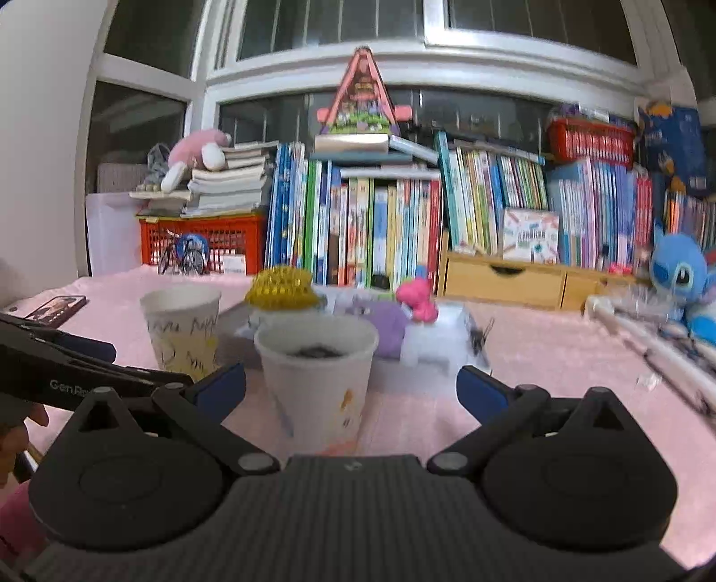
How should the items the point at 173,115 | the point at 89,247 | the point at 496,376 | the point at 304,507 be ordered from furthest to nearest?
the point at 173,115
the point at 89,247
the point at 496,376
the point at 304,507

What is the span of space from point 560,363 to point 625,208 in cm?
45.0

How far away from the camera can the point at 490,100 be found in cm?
74.7

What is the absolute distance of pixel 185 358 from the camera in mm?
239

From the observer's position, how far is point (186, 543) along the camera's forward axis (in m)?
0.03

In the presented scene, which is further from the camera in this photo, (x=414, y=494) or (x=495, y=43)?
(x=495, y=43)

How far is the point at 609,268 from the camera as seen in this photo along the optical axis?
526mm

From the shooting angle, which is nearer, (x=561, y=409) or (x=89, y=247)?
(x=561, y=409)

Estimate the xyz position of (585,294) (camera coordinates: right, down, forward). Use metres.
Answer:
(0.451, 0.016, 0.540)

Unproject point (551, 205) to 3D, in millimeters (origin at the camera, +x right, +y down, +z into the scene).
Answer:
(402, -164, 583)

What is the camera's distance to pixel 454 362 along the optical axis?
0.27m

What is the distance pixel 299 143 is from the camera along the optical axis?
628 mm

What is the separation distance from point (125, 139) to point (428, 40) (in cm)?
80.3

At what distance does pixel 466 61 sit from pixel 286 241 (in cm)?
62.7

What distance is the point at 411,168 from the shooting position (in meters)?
0.62

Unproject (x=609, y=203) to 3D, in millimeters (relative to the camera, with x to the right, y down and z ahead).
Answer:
(528, -170, 529)

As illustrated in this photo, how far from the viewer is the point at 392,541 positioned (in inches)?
1.50

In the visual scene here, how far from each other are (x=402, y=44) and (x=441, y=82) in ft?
0.47

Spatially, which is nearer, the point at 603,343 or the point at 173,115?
the point at 603,343

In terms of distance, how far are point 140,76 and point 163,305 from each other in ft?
2.54

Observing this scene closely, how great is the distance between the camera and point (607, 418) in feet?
0.22

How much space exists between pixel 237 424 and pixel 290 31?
44.40 inches

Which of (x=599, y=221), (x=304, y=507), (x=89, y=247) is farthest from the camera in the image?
(x=89, y=247)
